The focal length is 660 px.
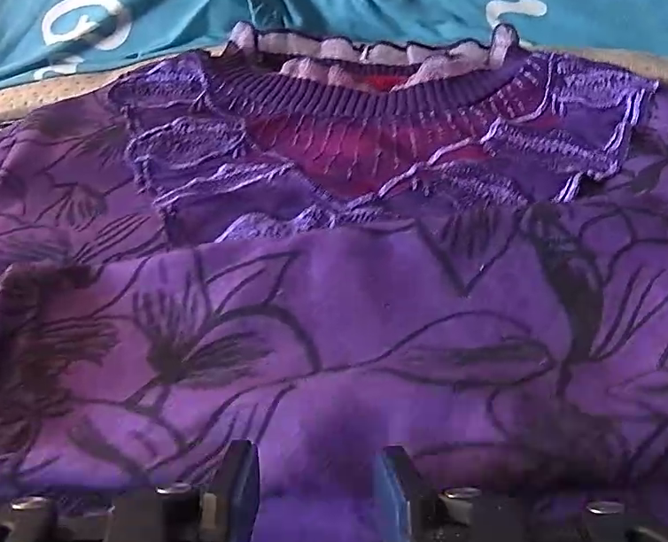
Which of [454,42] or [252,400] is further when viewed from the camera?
[454,42]

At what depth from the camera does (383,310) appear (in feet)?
0.74

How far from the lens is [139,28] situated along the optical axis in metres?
0.41

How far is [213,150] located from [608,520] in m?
0.27

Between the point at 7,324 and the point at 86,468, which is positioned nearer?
the point at 86,468

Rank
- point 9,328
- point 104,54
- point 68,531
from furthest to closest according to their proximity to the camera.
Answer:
point 104,54 → point 9,328 → point 68,531

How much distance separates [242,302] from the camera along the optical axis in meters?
0.23

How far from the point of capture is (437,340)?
8.52 inches

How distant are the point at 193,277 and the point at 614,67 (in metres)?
0.23

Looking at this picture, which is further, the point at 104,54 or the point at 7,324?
the point at 104,54

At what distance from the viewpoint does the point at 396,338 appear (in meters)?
0.22

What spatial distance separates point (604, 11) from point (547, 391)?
0.28 m

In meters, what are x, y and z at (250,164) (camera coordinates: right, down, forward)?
(-0.039, -0.050, 0.306)

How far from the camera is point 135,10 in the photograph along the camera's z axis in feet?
1.33

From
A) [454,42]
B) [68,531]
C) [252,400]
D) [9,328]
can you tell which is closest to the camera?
[68,531]

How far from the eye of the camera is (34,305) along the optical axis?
0.772ft

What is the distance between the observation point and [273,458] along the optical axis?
182 mm

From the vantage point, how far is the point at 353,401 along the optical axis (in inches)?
7.41

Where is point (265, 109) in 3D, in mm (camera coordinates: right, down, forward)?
(-35, -84, 337)

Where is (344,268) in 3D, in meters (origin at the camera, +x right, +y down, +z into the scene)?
(0.004, -0.001, 0.236)

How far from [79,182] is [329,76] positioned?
139 millimetres

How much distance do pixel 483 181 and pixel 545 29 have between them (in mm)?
158

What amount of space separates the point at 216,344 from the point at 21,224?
0.434 feet
